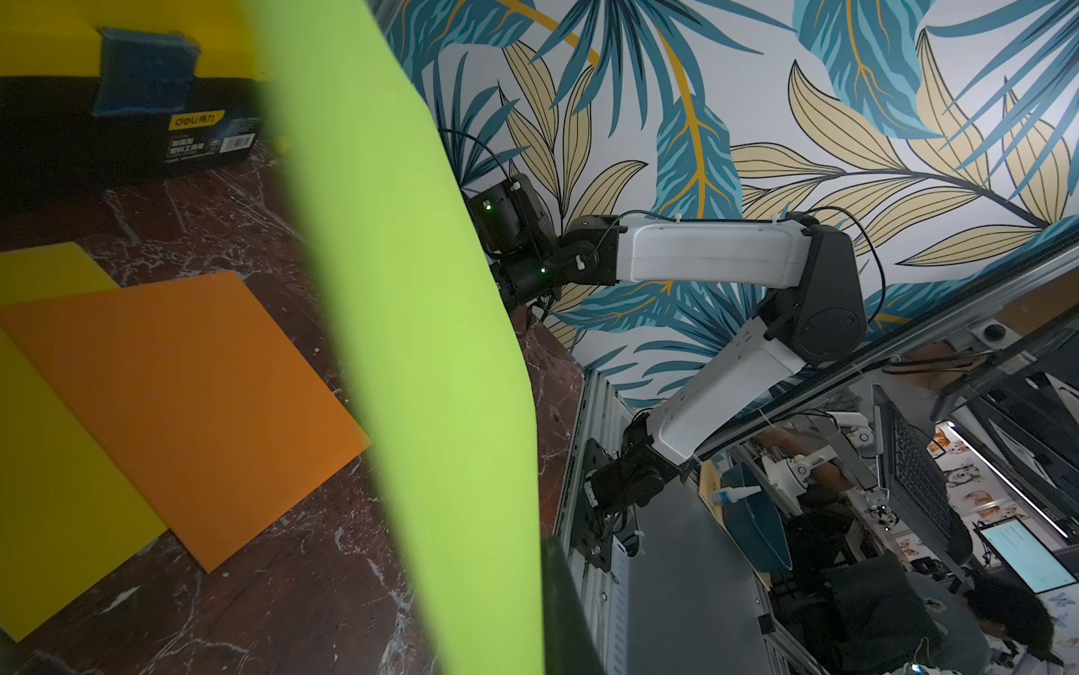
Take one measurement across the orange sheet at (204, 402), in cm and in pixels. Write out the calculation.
True size ≈ 21.1 cm
Opposite edges: (110, 290), (291, 506)
Size in pixels = √((291 - 110)² + (506 - 290)²) = 282 px
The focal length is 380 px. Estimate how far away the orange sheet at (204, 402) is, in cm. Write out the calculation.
Distance from the camera = focal length × true size / size in pixels = 380 × 21.1 / 282 = 28.4 cm
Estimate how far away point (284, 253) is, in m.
0.428
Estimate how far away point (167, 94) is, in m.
0.285
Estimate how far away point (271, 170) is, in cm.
48.5
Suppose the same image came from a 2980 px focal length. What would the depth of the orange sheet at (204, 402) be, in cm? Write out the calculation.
Distance from the camera = focal length × true size / size in pixels = 2980 × 21.1 / 282 = 223.0 cm
